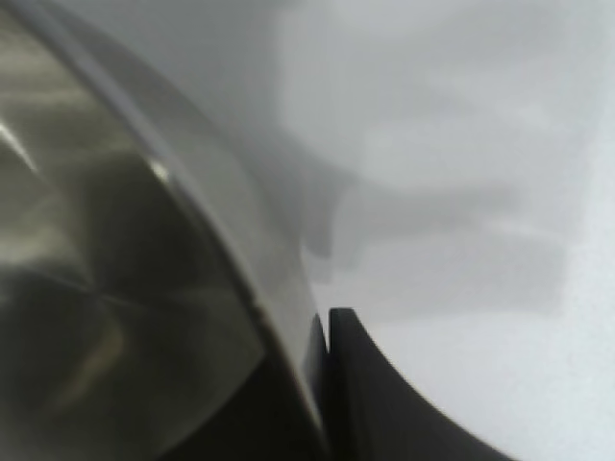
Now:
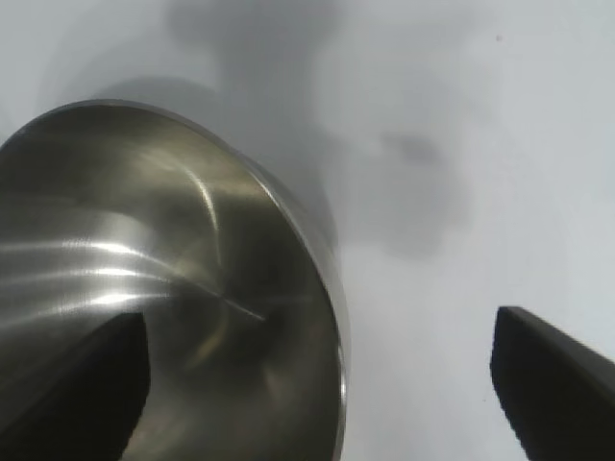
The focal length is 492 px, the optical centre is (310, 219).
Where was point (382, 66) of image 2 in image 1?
out of view
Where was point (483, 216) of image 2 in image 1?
[356, 150]
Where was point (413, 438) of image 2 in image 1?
out of view
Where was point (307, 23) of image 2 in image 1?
out of view
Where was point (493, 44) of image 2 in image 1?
out of view
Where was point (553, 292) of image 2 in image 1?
[469, 267]
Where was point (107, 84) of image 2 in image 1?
out of view
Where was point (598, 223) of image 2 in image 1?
[538, 149]
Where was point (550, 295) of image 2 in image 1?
[464, 272]
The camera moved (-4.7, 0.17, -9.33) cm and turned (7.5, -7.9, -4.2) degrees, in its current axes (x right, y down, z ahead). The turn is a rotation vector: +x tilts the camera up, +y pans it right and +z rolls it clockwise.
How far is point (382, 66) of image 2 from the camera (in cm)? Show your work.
Same point in image 1: out of view, so can't triangulate
Depth ~ 23.3 cm
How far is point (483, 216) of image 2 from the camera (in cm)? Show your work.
Same point in image 1: (356, 150)
Lens distortion: small
Corrected for the turn = (356, 150) rotated by (-7.5, 7.9, 4.2) degrees = (428, 220)
Disparity in x = 428 - 483 = -55 px
Pixels from centre = 428 - 310 = 118 px
Depth = (focal length * move right - pixels from centre * move ahead) / disparity = (492 * (-4.7) - 118 * (-9.33)) / (-55) = (-2312.4 - (-1100.94)) / (-55) = -1211.46 / (-55) = 22.0 cm
